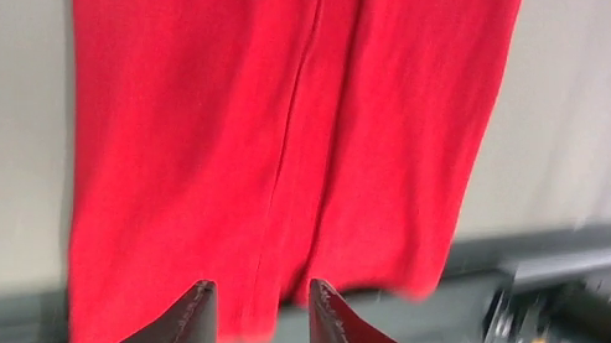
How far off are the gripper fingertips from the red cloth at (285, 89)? Looks like 12.7 centimetres.
